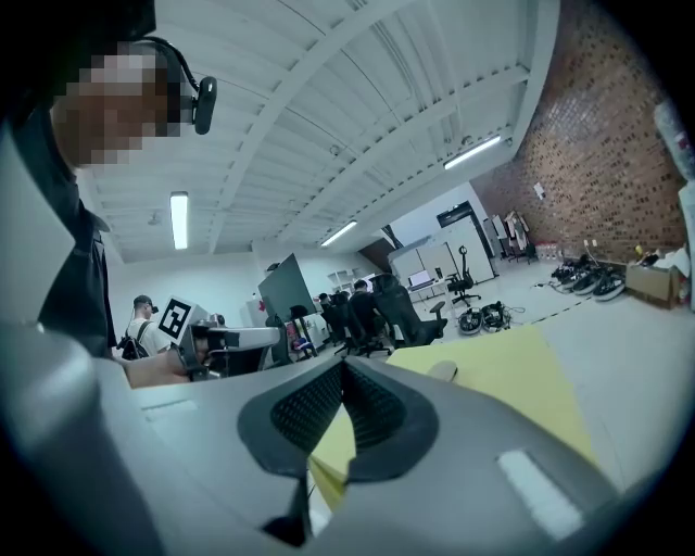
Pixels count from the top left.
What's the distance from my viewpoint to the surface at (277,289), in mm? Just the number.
2116

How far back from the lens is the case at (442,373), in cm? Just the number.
37.1

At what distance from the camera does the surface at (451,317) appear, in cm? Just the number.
253.5

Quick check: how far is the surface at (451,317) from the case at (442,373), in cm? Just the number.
271.5

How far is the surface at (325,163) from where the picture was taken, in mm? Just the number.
2099

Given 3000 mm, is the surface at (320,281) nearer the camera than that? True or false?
false

